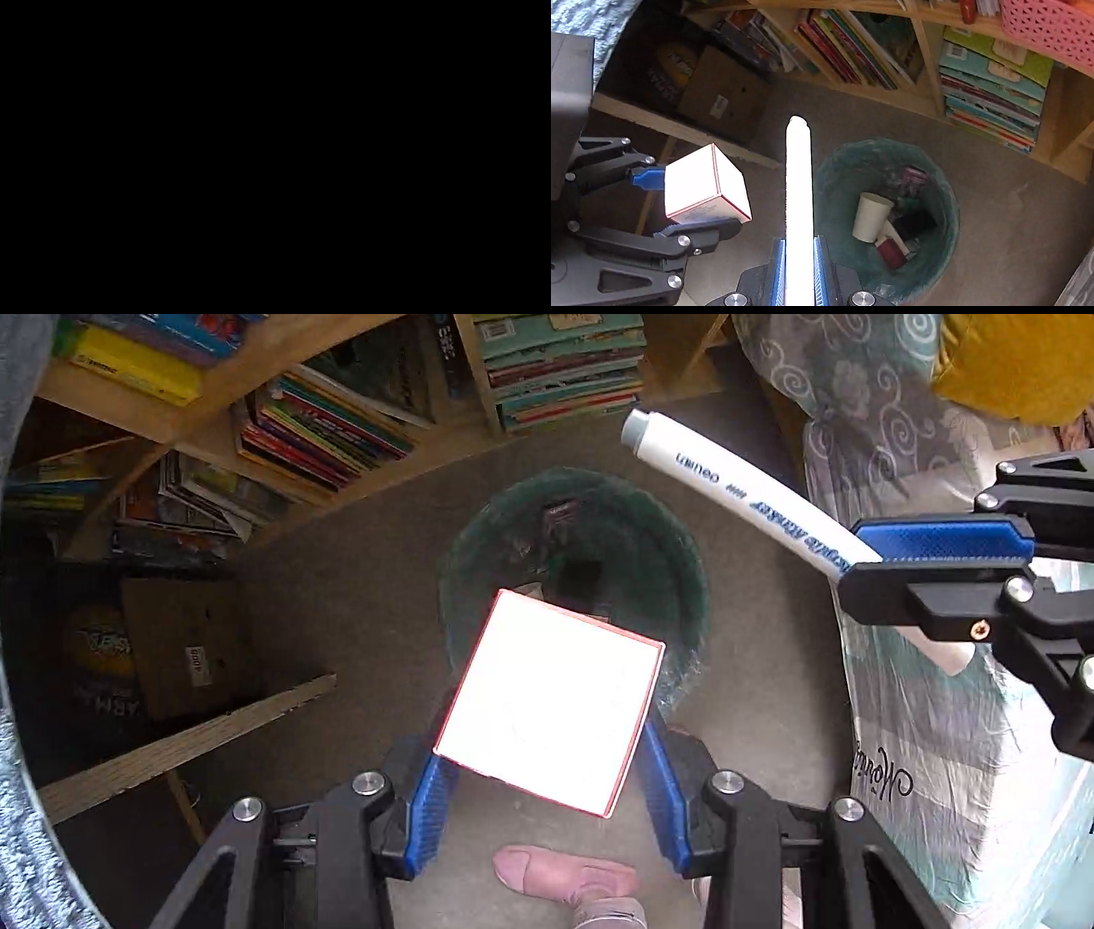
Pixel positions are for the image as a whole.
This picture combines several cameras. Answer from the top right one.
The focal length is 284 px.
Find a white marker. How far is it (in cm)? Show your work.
Location: (799, 227)
Opposite edges: (786, 238), (814, 238)
Size in pixels = 814 - 786 = 28 px
Real size ≈ 1.2 cm
Distance = focal length × real size / size in pixels = 284 × 1.2 / 28 = 12.2 cm
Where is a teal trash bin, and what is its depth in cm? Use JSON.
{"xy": [934, 172], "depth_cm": 35.4}
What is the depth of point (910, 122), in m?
0.64
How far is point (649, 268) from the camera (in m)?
0.13
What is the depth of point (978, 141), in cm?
54.1
